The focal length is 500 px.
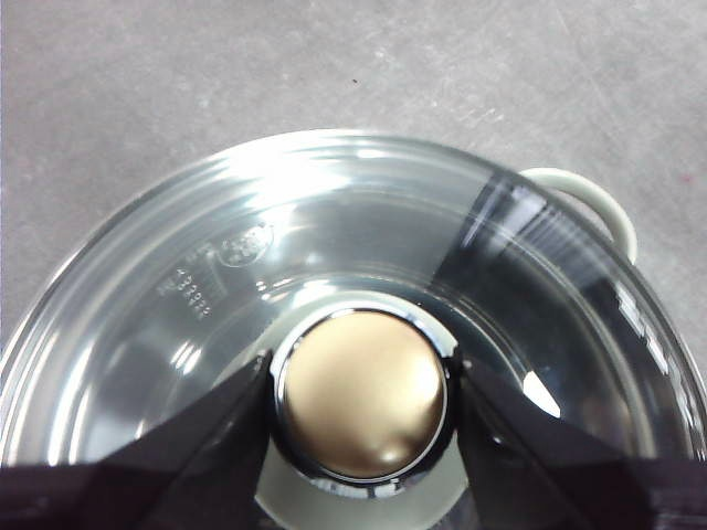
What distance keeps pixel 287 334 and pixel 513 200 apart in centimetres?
12.4

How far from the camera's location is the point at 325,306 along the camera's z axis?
12.2 centimetres

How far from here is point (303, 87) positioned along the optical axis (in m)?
0.418

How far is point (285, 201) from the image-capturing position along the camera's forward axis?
0.202 m

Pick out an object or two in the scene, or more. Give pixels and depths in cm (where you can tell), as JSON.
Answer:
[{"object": "clear lid", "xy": [221, 287]}, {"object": "knob", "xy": [362, 392], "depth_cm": 10.7}]

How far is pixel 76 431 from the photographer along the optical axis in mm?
177

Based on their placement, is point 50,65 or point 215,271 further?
point 50,65

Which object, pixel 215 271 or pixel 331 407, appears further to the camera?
pixel 215 271

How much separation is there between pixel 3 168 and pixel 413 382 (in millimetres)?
394

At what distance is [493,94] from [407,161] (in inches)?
10.22

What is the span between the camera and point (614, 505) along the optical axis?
2.31 inches

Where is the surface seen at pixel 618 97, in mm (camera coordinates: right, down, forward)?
(219, -144, 431)

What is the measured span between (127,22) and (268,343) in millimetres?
429

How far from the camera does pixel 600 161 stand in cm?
40.1

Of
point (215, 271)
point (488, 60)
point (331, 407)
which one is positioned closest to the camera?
point (331, 407)

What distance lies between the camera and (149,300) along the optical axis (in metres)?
0.194

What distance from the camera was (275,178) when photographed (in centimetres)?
19.9

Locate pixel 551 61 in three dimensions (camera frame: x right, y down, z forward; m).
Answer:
(0.168, -0.181, 0.446)
